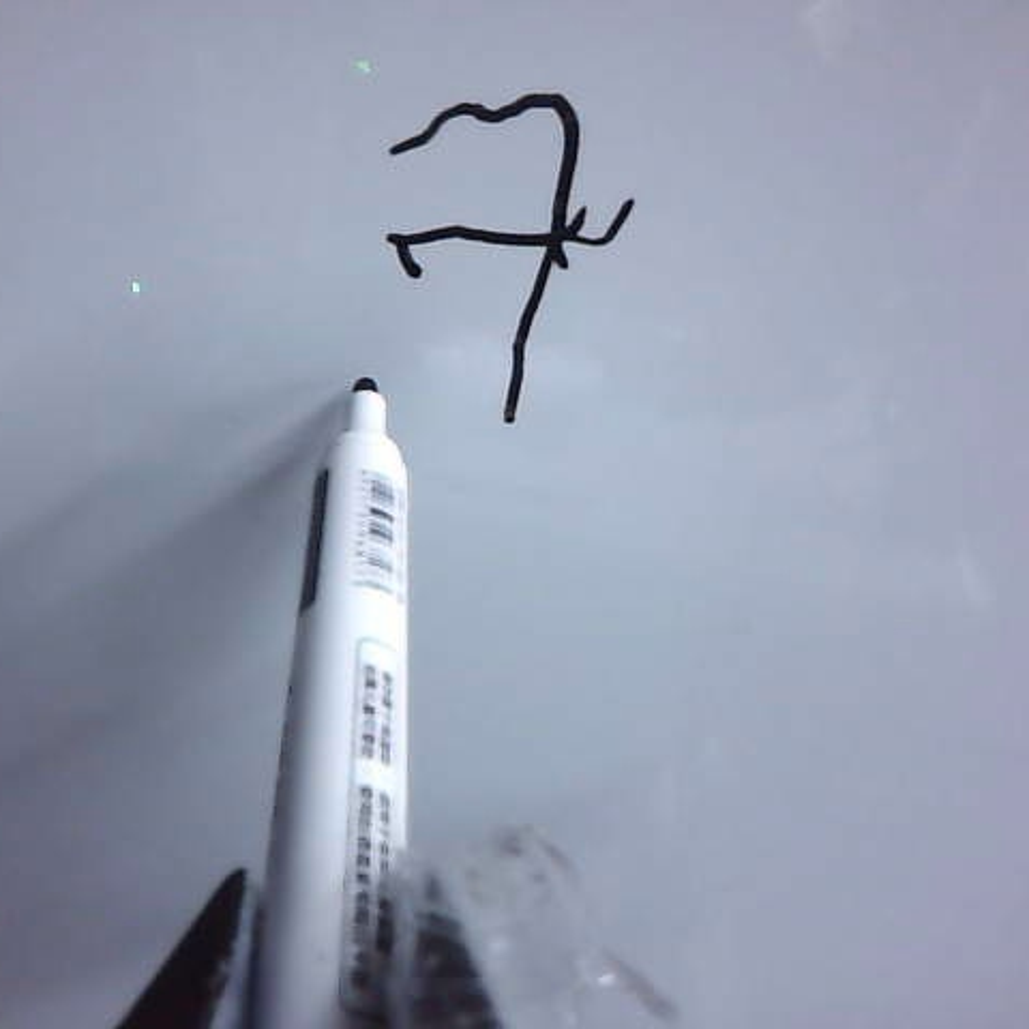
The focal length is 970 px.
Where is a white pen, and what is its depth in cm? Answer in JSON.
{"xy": [339, 815], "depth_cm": 10.1}
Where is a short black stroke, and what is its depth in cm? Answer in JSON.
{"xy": [564, 230], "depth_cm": 16.0}
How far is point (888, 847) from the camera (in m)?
0.191
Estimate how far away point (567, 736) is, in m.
0.197
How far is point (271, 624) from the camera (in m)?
0.197
